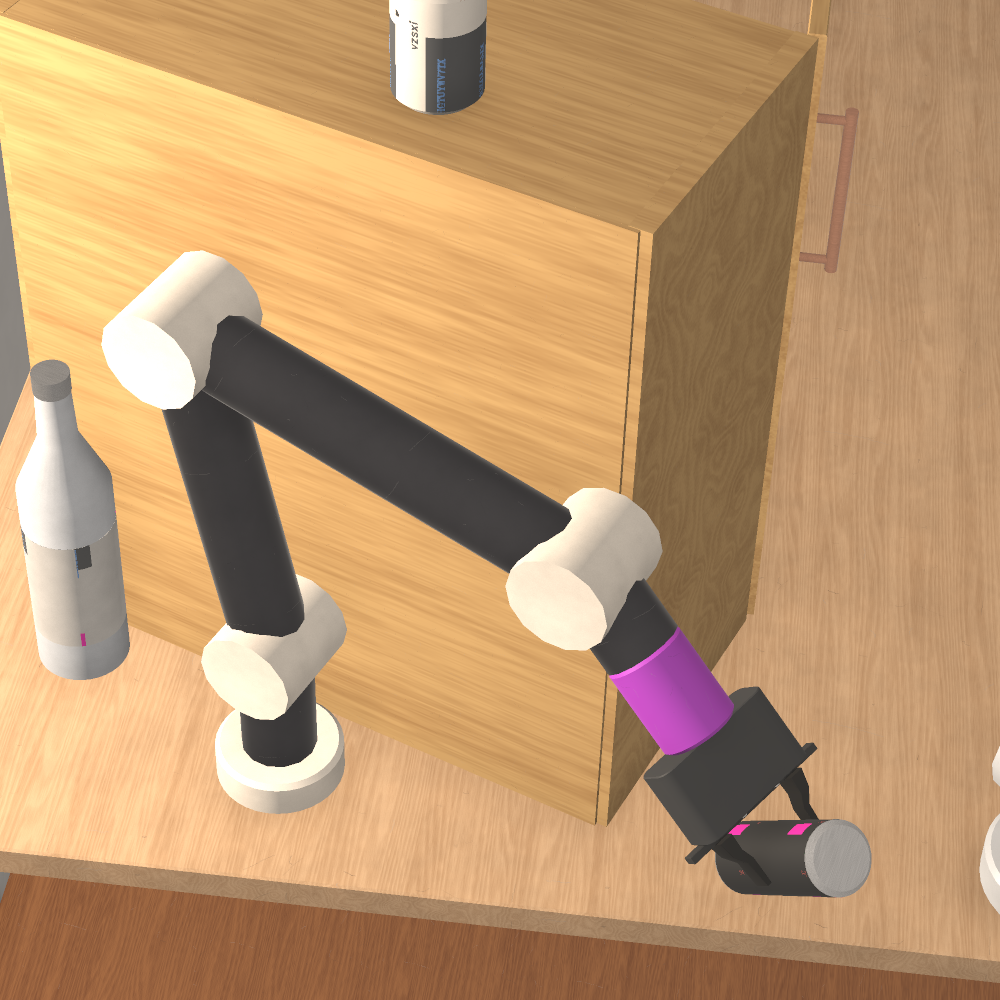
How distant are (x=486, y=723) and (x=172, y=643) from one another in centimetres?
30.7

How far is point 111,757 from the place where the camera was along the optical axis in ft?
6.806

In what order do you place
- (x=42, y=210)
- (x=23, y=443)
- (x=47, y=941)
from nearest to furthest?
(x=42, y=210) < (x=23, y=443) < (x=47, y=941)

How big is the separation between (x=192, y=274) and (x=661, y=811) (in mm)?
589

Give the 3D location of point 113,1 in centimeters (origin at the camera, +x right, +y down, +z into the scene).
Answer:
(-27.3, -35.3, 182.3)

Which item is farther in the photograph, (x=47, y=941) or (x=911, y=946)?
(x=47, y=941)

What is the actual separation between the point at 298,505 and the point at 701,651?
1.201 ft

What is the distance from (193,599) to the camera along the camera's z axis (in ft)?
6.939

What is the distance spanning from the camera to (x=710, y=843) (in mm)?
1778

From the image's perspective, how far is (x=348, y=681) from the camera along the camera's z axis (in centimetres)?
207.8

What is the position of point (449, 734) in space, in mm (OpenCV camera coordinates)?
(-40, 187, 2055)

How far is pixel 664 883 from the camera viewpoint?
1993 millimetres

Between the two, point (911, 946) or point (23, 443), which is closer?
point (911, 946)

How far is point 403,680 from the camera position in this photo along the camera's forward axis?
6.698 ft

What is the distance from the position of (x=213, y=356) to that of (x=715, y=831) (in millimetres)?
476

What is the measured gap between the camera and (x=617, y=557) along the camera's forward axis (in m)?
1.748

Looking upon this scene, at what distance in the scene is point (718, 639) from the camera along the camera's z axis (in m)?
2.143
